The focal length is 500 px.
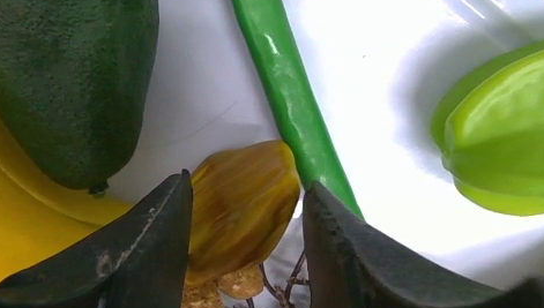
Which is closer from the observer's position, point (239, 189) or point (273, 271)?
point (239, 189)

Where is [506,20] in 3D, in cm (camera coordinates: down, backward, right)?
(-4.6, -16.9, 7.9)

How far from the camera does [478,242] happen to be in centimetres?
19.7

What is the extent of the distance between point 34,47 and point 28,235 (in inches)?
2.02

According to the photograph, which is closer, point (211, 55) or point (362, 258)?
point (362, 258)

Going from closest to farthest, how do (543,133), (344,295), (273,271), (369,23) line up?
(344,295), (543,133), (369,23), (273,271)

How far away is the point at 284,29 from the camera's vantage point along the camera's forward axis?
16.1 centimetres

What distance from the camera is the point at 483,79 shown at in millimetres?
153

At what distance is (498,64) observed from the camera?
167 mm

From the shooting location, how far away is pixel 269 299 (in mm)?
194

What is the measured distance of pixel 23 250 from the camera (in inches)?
5.24

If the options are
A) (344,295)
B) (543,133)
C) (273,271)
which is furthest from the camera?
(273,271)

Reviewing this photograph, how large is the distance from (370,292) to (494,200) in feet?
0.342

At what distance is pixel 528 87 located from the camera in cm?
14.5

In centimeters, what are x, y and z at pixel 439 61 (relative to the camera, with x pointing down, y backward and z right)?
(-3.2, -17.4, 5.8)

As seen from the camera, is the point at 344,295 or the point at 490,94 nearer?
the point at 344,295

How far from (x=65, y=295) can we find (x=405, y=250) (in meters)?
0.059

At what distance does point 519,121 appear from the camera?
5.79 inches

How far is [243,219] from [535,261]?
0.413 ft

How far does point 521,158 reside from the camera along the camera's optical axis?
5.85 inches

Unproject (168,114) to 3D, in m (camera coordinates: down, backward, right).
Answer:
(-0.014, -0.179, -0.038)

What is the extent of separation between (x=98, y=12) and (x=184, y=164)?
73mm

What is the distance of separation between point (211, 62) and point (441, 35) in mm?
80
